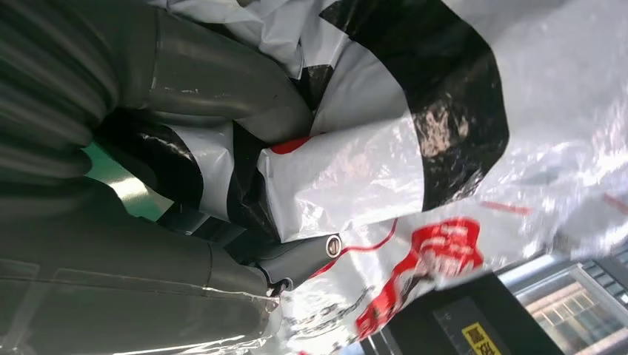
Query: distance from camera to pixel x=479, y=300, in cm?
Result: about 28.5 cm
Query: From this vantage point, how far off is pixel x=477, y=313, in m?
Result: about 0.278 m
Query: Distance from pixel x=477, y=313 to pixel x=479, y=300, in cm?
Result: about 1.3 cm
